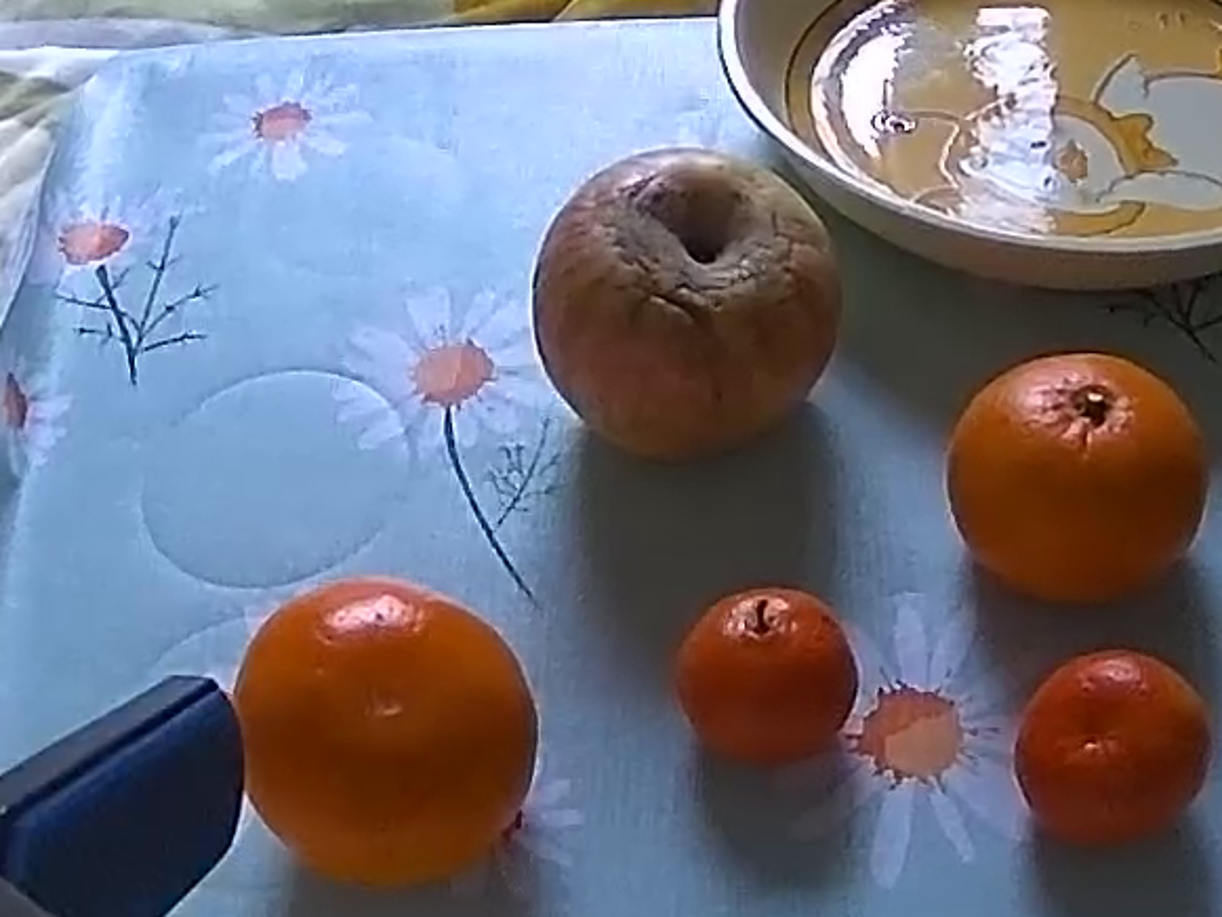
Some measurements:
> After img = np.fliplr(img), which side of the wrinkled brown apple is the large orange at pixel column 388, row 720 on, left or right?
right
> If this photo were rotated a quarter turn clockwise, would the wrinkled brown apple end up above or below the large orange at pixel column 388, row 720?
below
